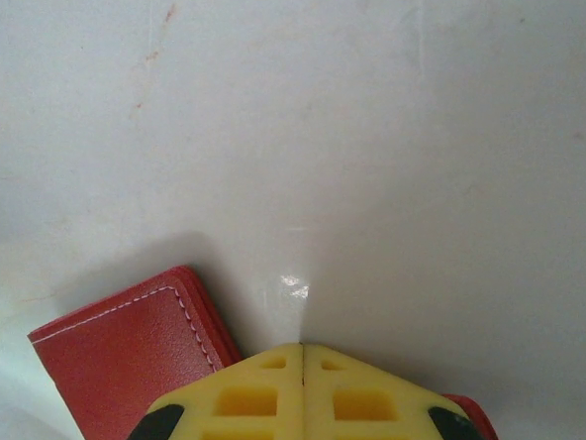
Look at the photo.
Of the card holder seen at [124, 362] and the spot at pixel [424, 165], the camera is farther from the card holder seen at [124, 362].
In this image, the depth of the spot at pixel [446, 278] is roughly 7.1 centimeters.
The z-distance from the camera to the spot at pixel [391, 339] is 8.0 centimeters.
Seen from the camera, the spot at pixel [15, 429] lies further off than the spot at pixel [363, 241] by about 11.8 centimeters.
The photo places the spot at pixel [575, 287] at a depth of 6.2 centimeters.
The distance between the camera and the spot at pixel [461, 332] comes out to 7.3 centimeters.
